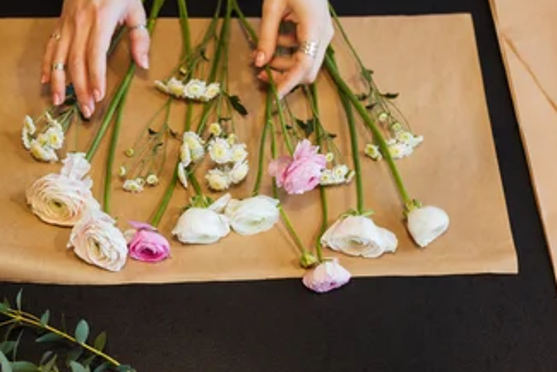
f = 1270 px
From the lens, the flower stem at (x=371, y=127) is about 1.54m away.
